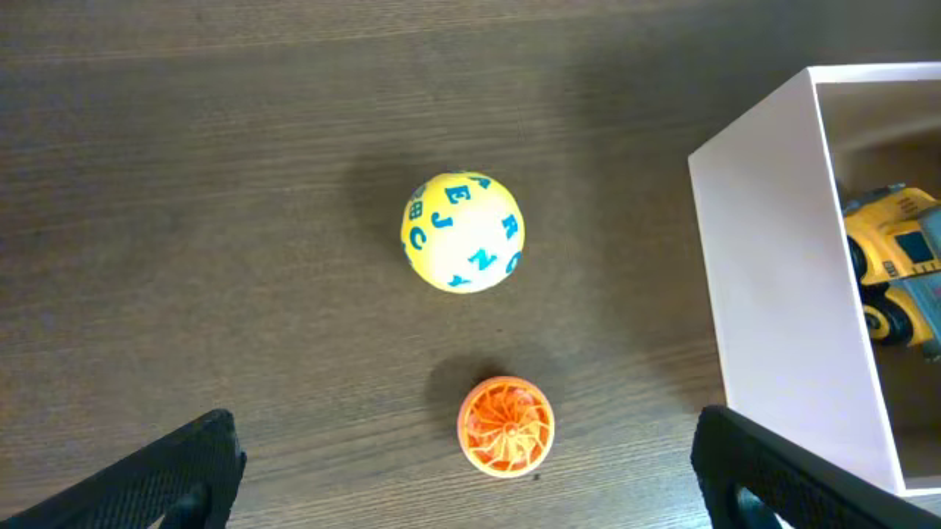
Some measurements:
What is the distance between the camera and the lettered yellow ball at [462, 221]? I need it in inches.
9.1
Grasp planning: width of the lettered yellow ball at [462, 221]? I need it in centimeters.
6.3
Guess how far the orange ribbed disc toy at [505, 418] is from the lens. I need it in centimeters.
25.1
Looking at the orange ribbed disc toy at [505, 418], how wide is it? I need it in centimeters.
5.1
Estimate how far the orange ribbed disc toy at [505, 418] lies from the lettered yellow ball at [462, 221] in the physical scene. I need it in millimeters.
106
